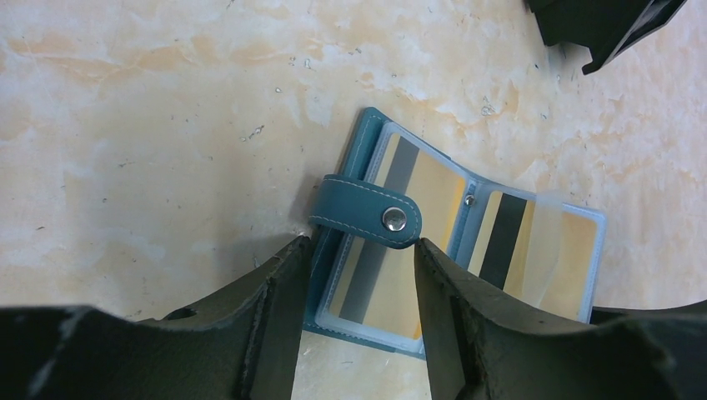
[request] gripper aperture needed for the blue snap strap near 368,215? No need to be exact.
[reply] ~21 mm
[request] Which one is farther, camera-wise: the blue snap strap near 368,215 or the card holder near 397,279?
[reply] The card holder
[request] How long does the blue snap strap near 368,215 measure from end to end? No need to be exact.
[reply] ~44 mm
